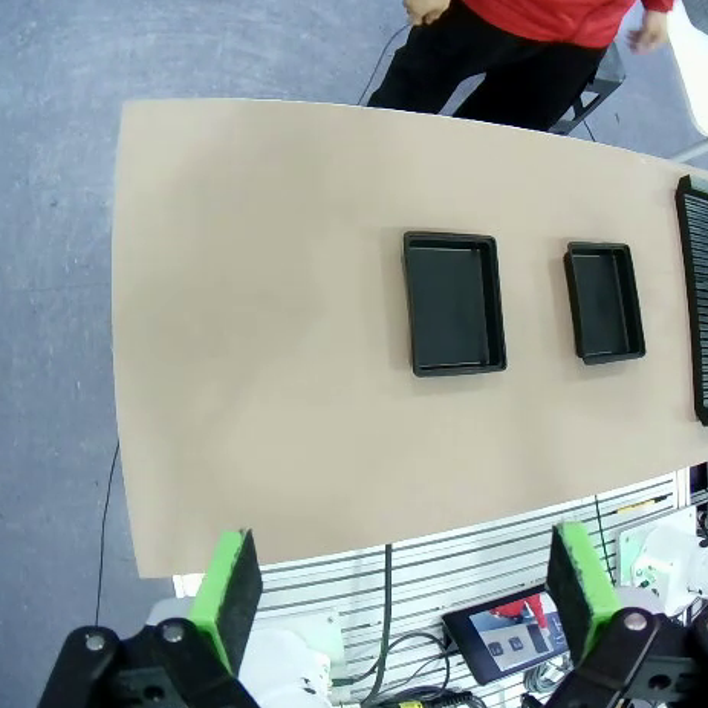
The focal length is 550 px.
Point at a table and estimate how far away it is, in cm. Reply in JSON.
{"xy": [250, 298], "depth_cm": 64.4}
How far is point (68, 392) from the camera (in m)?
1.295
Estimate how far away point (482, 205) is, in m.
0.780
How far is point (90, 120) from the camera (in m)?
1.318
